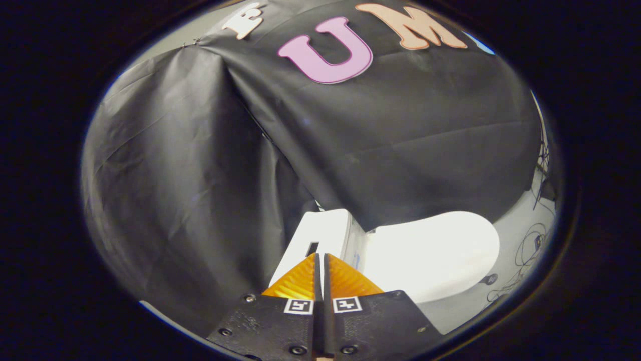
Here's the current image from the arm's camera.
Using depth, how far is pixel (400, 197) from the cloth at (200, 175)? Use mm. Just the number.
689
Using depth, how far is pixel (215, 176) from pixel (212, 280)? Use mm. Just the number.
388
Using depth, how far is pixel (269, 251) from pixel (406, 151)? Use mm. Just the number.
599
